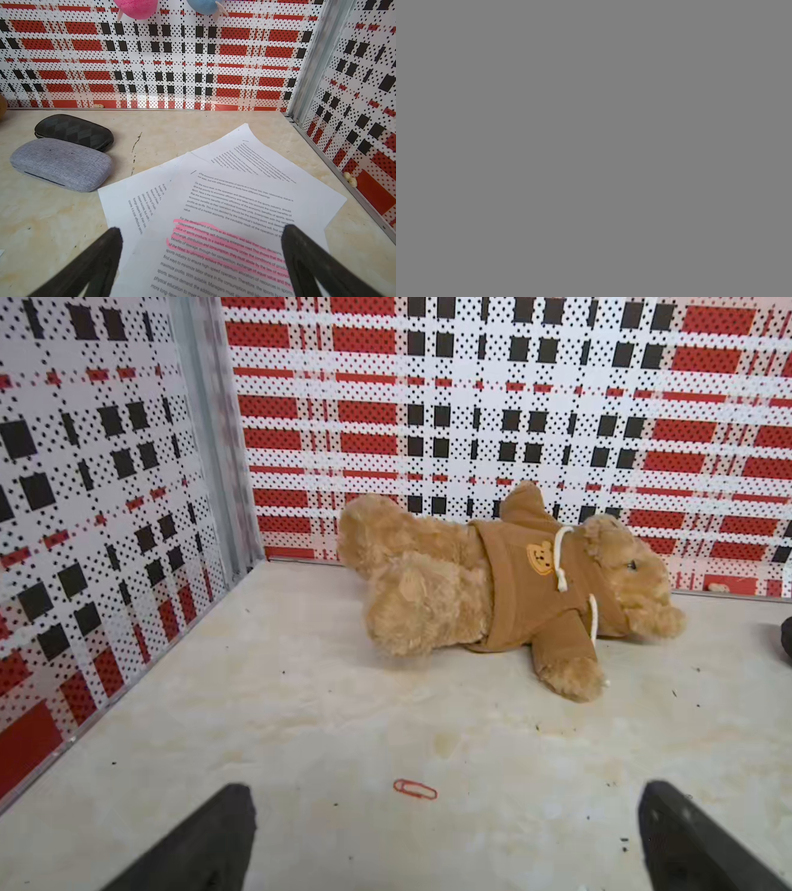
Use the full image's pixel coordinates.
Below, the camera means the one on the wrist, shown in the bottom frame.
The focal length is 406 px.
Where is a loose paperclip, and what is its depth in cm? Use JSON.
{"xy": [414, 790], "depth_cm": 25.4}
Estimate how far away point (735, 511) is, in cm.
50.7
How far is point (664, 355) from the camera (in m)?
0.43
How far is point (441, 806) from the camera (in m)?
0.24
